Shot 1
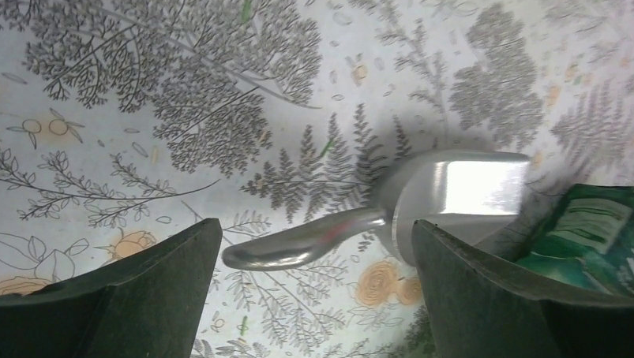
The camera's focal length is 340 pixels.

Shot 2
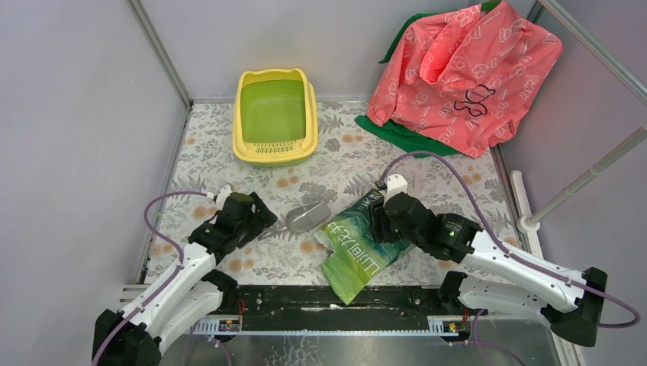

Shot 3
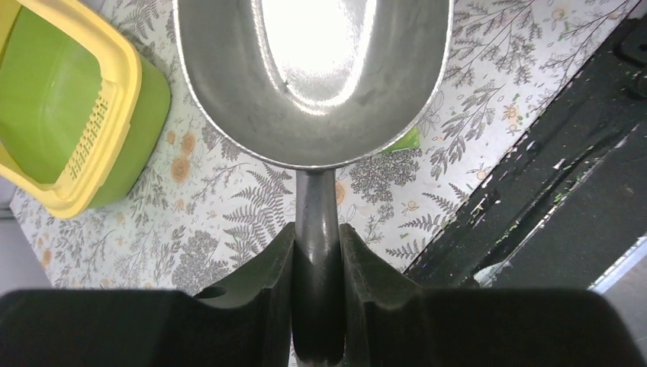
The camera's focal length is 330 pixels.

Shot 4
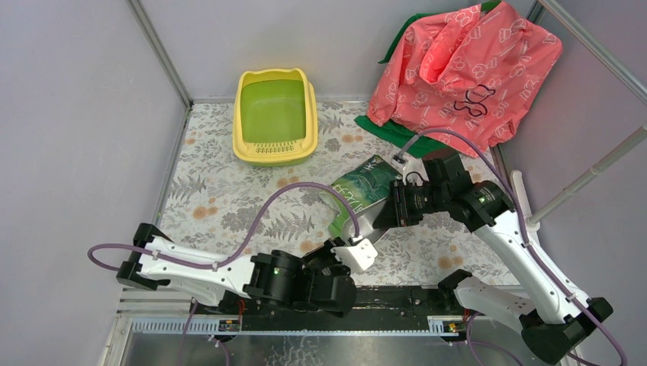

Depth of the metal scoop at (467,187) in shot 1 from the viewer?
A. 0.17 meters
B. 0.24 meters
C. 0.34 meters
B
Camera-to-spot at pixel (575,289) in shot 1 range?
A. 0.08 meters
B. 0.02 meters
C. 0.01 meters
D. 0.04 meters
A
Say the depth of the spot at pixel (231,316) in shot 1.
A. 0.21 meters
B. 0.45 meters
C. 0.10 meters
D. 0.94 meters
A
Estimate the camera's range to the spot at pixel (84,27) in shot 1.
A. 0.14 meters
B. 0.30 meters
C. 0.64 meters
A
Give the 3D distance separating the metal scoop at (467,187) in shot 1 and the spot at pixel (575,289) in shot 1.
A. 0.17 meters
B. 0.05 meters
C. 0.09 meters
A
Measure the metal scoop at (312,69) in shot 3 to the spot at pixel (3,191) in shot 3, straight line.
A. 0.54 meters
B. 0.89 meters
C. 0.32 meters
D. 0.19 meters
B
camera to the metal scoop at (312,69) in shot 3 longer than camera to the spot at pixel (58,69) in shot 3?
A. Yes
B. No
B
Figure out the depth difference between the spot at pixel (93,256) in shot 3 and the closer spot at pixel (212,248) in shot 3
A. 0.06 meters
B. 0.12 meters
B
